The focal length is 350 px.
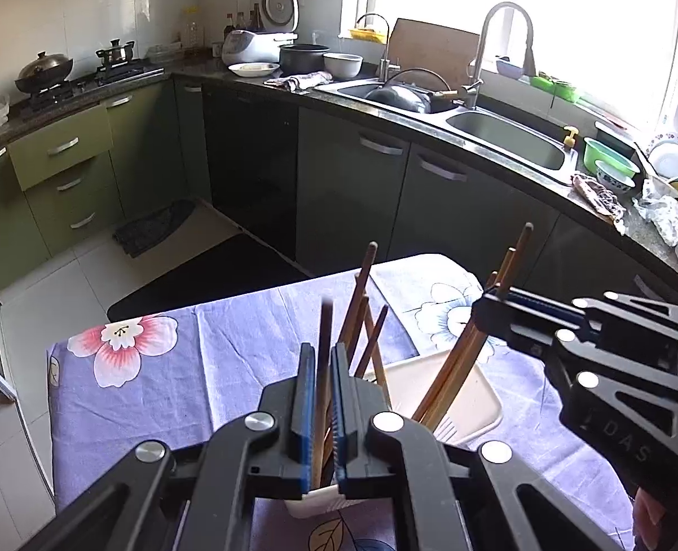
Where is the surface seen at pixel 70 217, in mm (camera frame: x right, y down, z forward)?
(-1317, -280, 1319)

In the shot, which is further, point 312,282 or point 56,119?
point 56,119

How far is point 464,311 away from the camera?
47.2 centimetres

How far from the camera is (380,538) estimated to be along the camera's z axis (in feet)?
0.823

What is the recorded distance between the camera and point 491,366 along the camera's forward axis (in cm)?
40.4

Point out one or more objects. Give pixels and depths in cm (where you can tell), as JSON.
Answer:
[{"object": "white holder", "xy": [318, 506]}, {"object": "floral tablecloth", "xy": [144, 396], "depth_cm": 32.8}]

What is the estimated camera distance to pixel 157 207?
5.699 feet

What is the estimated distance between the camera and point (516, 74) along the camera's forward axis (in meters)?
0.976

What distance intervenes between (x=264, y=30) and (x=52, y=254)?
1.576 metres

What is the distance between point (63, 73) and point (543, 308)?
1.926m

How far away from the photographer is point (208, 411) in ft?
1.079

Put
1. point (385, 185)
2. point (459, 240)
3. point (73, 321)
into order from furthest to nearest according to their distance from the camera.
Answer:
point (73, 321)
point (385, 185)
point (459, 240)

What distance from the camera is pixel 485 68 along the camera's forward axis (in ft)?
3.424

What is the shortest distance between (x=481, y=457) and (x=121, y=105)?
5.775ft

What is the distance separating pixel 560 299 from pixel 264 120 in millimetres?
1095

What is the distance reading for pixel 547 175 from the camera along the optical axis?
692 millimetres

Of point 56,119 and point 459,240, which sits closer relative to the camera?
point 459,240

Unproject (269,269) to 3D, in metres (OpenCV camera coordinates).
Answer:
(-0.310, -0.025, 1.528)
